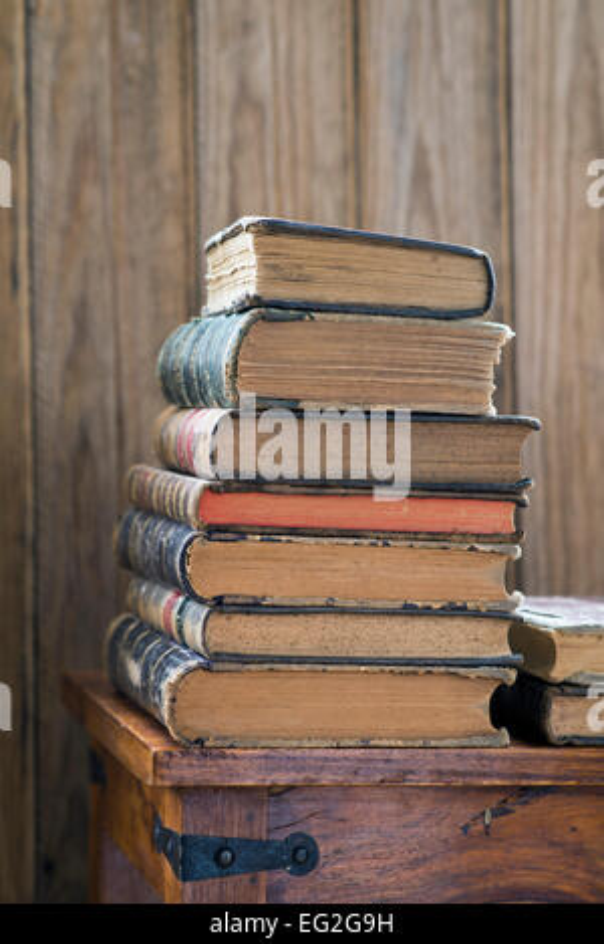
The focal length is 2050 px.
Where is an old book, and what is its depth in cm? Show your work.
Pixel: (298, 699)
Opposite edges: (109, 675), (504, 735)
Size in the image = sqrt((504 - 109)**2 + (735 - 675)**2) = 400 px
Real size ~ 16.3 cm
Distance from the camera = focal length * real size / size in the image = 2050 * 16.3 / 400 = 83.5 cm
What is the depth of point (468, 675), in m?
0.849
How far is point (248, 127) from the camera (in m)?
1.084
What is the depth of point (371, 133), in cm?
109.7
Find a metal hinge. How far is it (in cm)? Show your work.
Pixel: (232, 854)
Opposite edges: (156, 850), (317, 858)
Size in the image = sqrt((317 - 156)**2 + (858 - 850)**2) = 161 px
Real size ~ 6.5 cm
Distance from the camera = focal length * real size / size in the image = 2050 * 6.5 / 161 = 82.8 cm
